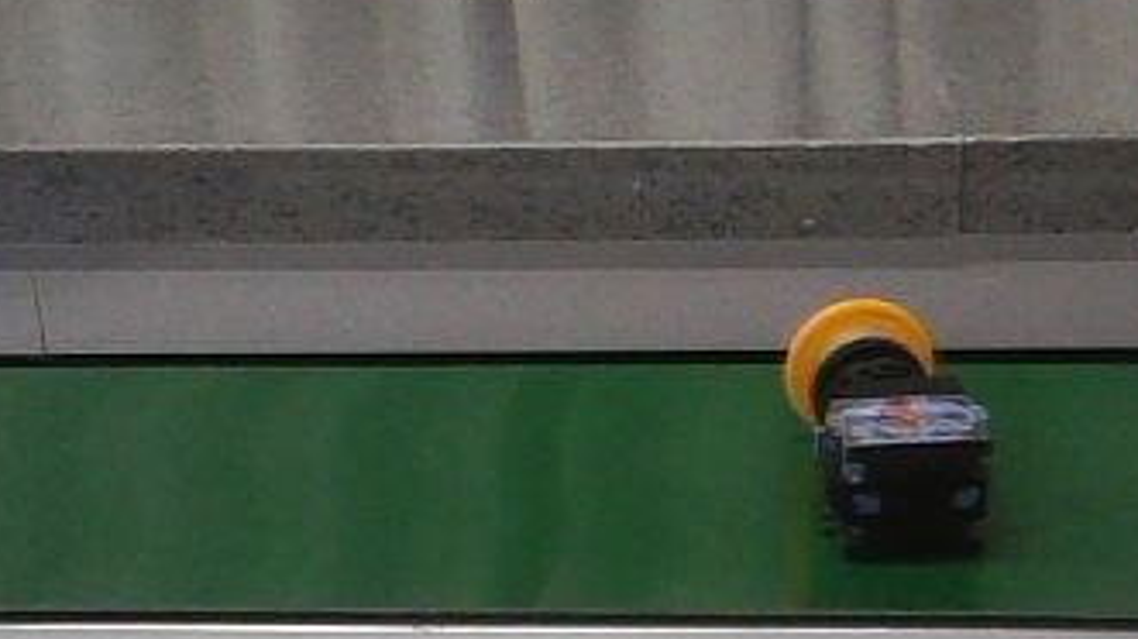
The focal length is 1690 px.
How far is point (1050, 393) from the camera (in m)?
0.462
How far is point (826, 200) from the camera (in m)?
0.650
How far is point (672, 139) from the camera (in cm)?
64.8
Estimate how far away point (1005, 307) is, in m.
0.681
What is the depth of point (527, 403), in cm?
46.8
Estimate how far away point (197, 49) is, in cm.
133.5
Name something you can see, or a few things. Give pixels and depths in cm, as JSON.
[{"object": "grey cabinet front panel", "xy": [1112, 307], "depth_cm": 68.0}]
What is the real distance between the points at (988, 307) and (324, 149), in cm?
26.8
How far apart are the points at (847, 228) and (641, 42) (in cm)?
68.4
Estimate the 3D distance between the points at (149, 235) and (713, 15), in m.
0.659
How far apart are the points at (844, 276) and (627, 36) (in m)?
0.686
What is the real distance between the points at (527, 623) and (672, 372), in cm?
14.2
